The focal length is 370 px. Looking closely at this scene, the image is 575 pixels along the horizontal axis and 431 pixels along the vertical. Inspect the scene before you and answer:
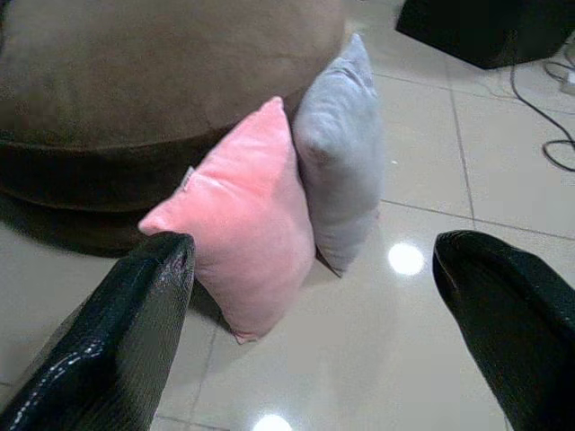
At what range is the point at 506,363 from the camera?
0.077 m

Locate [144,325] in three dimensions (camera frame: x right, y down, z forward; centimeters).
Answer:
(-2.7, 2.1, 6.9)

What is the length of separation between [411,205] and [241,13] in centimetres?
59.1

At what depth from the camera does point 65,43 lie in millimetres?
513

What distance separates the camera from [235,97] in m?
0.526

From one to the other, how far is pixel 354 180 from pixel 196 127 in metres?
0.255

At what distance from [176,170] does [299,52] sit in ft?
0.914

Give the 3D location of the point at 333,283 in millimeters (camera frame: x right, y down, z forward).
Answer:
(101, 146, 775)

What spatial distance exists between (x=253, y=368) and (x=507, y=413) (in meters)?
0.641

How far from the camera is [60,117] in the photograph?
465mm

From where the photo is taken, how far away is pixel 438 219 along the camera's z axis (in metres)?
0.898

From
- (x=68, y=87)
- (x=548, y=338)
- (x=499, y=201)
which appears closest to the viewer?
(x=548, y=338)

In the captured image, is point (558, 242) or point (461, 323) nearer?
point (461, 323)

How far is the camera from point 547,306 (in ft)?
0.206

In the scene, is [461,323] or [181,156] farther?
[181,156]

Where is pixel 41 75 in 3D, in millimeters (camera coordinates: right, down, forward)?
(-324, -185, 483)

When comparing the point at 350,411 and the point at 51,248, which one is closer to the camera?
the point at 350,411

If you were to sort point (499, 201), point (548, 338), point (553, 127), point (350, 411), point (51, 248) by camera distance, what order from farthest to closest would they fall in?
1. point (553, 127)
2. point (499, 201)
3. point (51, 248)
4. point (350, 411)
5. point (548, 338)

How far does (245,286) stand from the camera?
543 mm

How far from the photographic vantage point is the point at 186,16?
1.828 ft

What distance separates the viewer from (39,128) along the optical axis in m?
0.464

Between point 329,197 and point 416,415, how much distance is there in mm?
420

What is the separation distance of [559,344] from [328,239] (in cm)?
65.9
